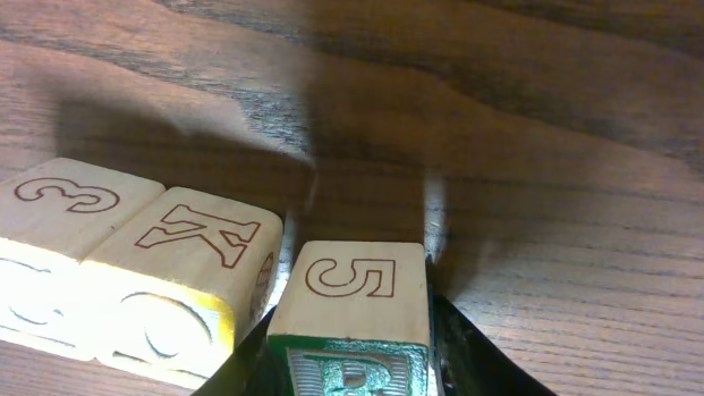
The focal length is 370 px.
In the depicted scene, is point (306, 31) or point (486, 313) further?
point (486, 313)

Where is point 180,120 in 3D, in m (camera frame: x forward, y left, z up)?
(0.082, 0.039, 0.017)

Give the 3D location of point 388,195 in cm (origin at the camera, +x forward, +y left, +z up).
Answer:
(8.5, -0.8, 0.1)

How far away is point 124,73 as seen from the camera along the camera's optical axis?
0.079 meters

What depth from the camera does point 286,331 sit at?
0.069 m

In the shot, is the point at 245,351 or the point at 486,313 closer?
the point at 245,351

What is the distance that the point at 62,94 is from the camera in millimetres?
83

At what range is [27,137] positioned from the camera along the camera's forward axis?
0.089 m

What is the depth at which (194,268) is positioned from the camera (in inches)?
2.73

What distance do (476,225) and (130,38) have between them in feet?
0.280

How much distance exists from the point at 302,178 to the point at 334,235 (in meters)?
0.017

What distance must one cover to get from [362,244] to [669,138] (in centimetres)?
6.6

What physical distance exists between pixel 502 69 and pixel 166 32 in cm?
6.7

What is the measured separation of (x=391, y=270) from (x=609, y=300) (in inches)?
2.21

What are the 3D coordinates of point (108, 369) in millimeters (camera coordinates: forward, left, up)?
(131, 88, -62)

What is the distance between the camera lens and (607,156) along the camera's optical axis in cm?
7.5

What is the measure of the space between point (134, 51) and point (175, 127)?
0.017 metres

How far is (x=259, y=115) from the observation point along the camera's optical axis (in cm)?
7.9

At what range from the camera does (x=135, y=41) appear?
75mm

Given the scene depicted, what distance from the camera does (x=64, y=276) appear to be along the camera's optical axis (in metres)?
0.068
